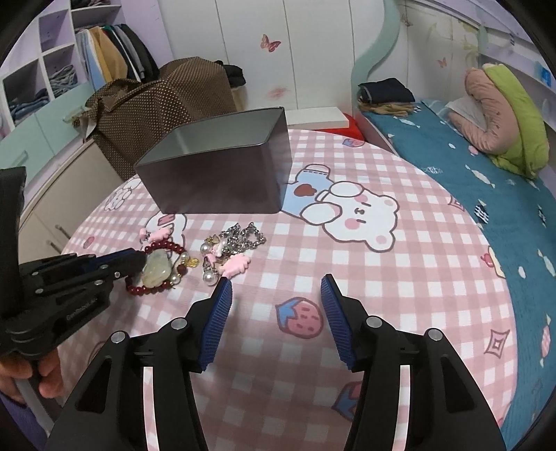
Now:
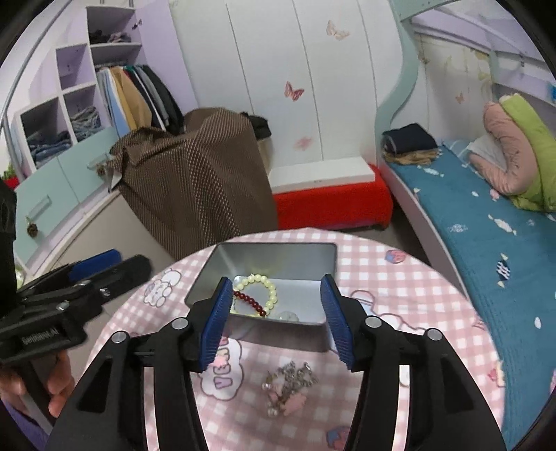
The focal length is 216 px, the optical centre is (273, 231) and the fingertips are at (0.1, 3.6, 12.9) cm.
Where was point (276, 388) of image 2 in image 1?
[217, 250]
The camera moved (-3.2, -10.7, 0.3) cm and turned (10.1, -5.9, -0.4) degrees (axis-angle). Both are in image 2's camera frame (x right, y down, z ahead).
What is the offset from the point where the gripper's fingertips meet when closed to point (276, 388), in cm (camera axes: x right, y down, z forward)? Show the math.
In image 1: (217, 250)
Lens distortion: too large to triangulate
Depth by eye: about 17.2 cm
Right of the camera: about 0.3 cm
Down from the camera: about 15.6 cm
From the fingertips = (right, down, depth) - fingertips = (0.3, 15.6, 17.2) - (0.1, 3.6, 12.9) = (0.2, 12.0, 4.3) cm
If I closed now, would that point be between the fingertips? no
